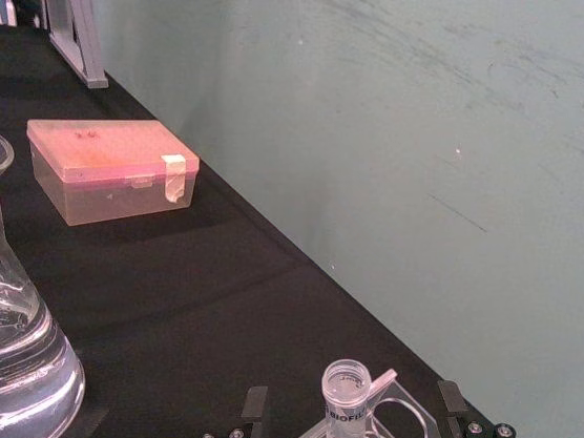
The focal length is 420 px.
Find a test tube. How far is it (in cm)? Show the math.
Position in the image: (347, 380)
Opposite edges: (326, 420), (366, 420)
Apparent span = 366 − 326 = 40 px
Physical span ≈ 1.5 cm
Depth = focal length × physical span ÷ apparent span = 420 × 1.5 ÷ 40 = 15.8 cm
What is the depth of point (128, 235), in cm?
35.8
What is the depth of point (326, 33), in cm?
75.8
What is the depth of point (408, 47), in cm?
66.5
